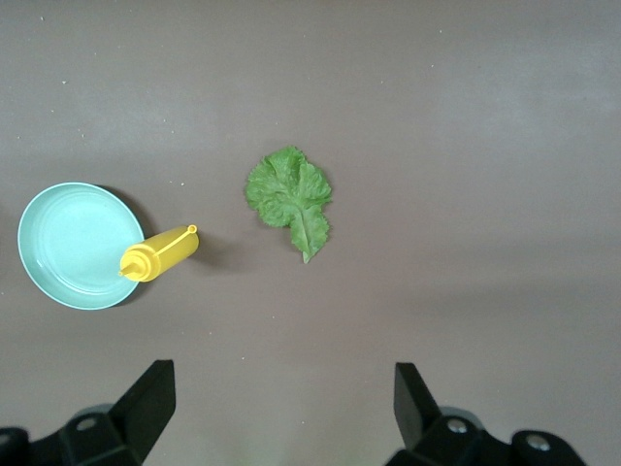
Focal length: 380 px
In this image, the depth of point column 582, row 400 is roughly 604mm.
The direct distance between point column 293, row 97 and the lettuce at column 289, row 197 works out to 143mm.
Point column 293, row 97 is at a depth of 537mm.
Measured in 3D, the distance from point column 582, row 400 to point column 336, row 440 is 408mm.
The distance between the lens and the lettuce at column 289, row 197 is 548mm.
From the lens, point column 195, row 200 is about 570mm away.
